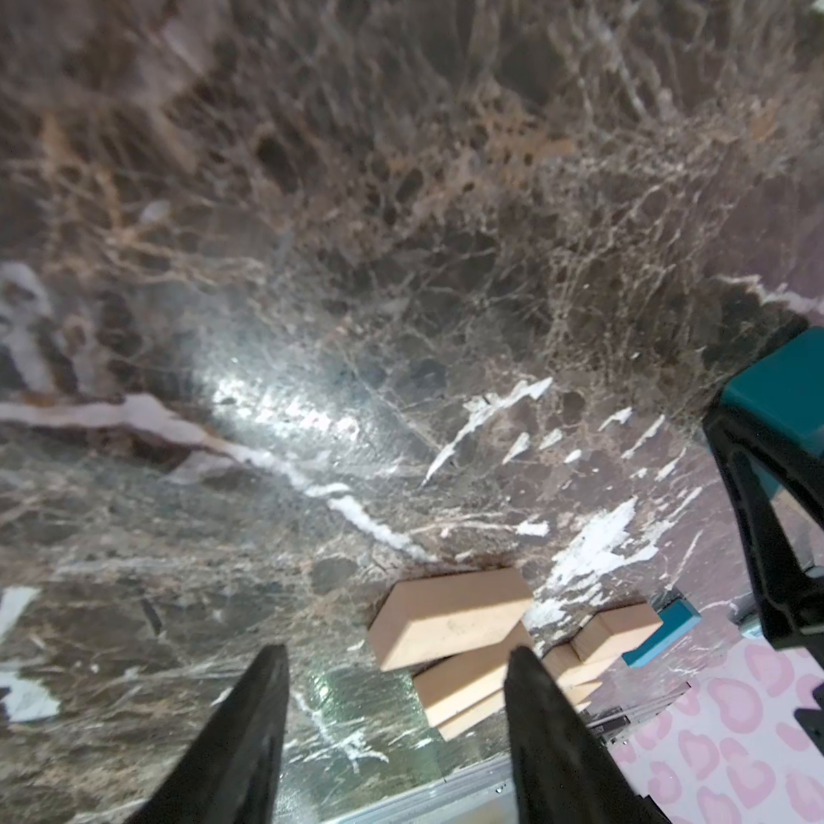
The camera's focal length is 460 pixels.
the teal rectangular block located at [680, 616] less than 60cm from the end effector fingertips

yes

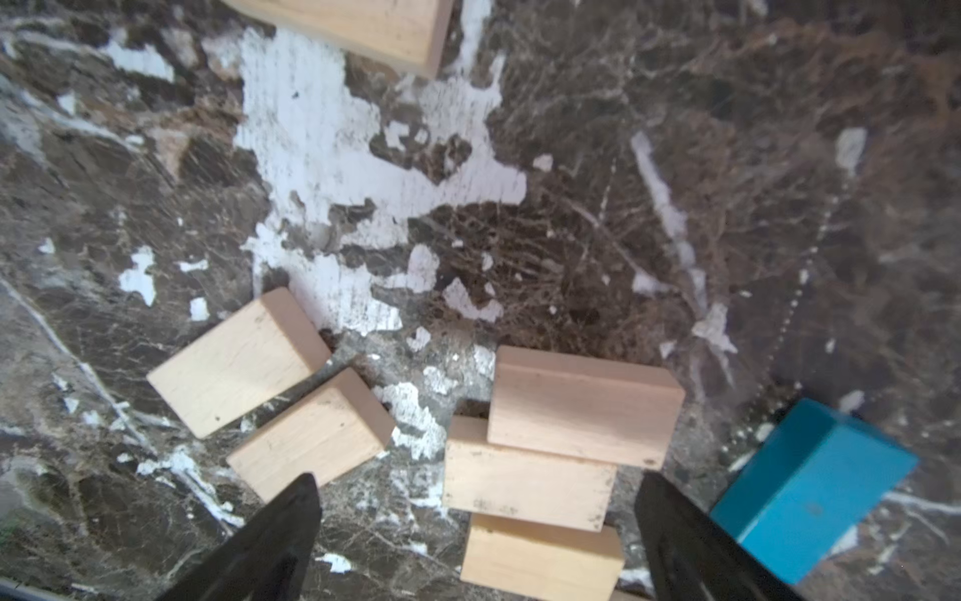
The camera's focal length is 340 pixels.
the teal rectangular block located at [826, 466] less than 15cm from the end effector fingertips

yes

